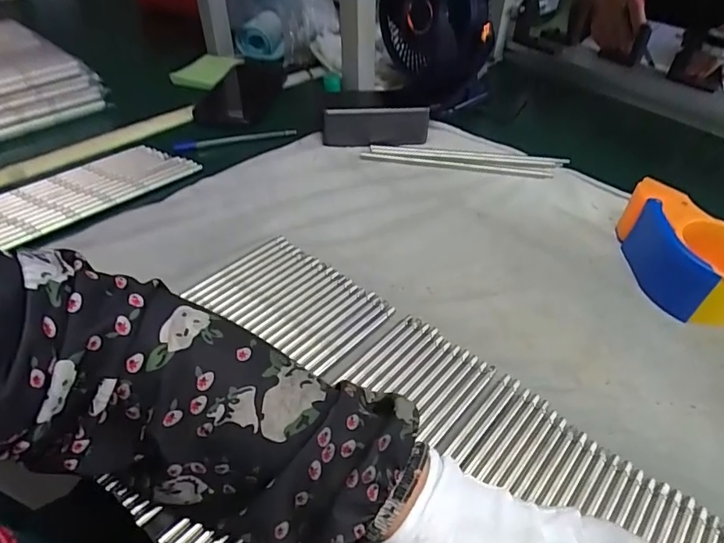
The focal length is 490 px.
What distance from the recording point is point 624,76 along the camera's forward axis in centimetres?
77.7

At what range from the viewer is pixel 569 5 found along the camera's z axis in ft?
3.555

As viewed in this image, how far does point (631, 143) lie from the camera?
0.749 meters

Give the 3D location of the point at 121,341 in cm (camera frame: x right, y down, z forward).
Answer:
(-11.0, 3.2, 23.2)

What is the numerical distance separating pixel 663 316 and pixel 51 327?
1.462ft

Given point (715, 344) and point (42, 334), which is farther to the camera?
point (715, 344)

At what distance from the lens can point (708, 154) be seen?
71.7cm

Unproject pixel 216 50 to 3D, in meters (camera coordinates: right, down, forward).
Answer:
(-0.246, -0.376, 0.878)

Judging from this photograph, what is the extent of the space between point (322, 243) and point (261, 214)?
0.078 metres

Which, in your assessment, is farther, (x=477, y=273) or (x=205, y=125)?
(x=205, y=125)

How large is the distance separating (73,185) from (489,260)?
435 mm

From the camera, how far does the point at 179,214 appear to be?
505mm

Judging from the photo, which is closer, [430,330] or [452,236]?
[430,330]

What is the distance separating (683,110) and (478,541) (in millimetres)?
766

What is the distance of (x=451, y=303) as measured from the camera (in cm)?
41.5

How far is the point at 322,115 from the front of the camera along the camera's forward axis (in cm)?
59.1

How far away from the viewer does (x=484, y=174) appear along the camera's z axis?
579mm

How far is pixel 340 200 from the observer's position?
1.740 ft

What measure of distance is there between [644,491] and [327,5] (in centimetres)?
85.2

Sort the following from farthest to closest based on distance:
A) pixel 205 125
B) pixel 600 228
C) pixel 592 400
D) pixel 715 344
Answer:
pixel 205 125 → pixel 600 228 → pixel 715 344 → pixel 592 400

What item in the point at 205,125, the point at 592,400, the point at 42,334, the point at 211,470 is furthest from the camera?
the point at 205,125

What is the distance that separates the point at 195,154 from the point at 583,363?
482mm

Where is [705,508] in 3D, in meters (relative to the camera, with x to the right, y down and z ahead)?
(0.214, 0.148, 0.282)
